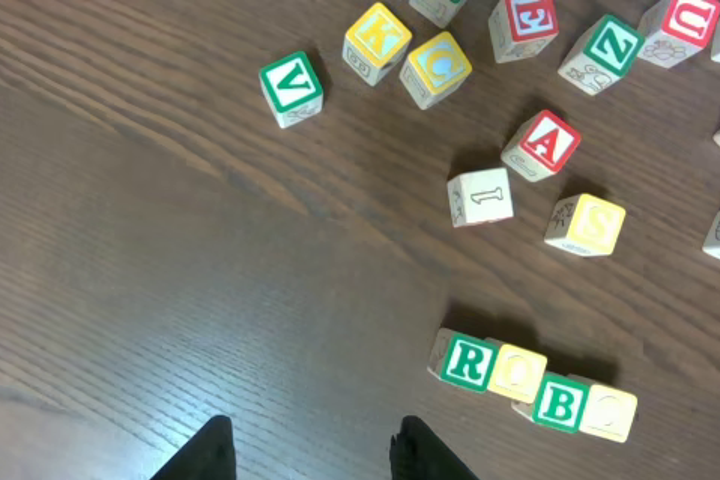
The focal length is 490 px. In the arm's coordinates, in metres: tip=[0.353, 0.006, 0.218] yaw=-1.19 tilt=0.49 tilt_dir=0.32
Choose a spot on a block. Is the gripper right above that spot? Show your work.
Block: pixel (595, 66)
Where the gripper would land: (297, 332)
Gap right in the image ≈ 0.181 m
Gap up in the image ≈ 0.166 m
Image right, in the arm's axes = (cos(yaw), sin(yaw)) = (cos(-1.19), sin(-1.19)) = (0.372, -0.928)
Image up, in the arm's axes = (-sin(yaw), cos(yaw)) = (0.928, 0.372)
Move = gap right * image right + gap up * image up = 0.181 * (0.372, -0.928) + 0.166 * (0.928, 0.372) = (0.221, -0.106) m
Goal = tip + move = (0.353, 0.006) + (0.221, -0.106) = (0.574, -0.100) m
Length of the move = sqrt(0.221^2 + (-0.106)^2) = 0.245 m
Lined up (within 0.02 m)? 0.245 >= 0.02, so no
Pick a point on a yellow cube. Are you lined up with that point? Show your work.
Yellow cube: pixel (585, 224)
Where the gripper would land: (297, 332)
Gap right in the image ≈ 0.172 m
Gap up in the image ≈ 0.069 m
Image right, in the arm's axes = (cos(yaw), sin(yaw)) = (cos(-1.19), sin(-1.19)) = (0.372, -0.928)
Image up, in the arm's axes = (-sin(yaw), cos(yaw)) = (0.928, 0.372)
Move = gap right * image right + gap up * image up = 0.172 * (0.372, -0.928) + 0.069 * (0.928, 0.372) = (0.128, -0.134) m
Goal = tip + move = (0.353, 0.006) + (0.128, -0.134) = (0.481, -0.128) m
Length of the move = sqrt(0.128^2 + (-0.134)^2) = 0.185 m
Lined up (within 0.02 m)? 0.185 >= 0.02, so no
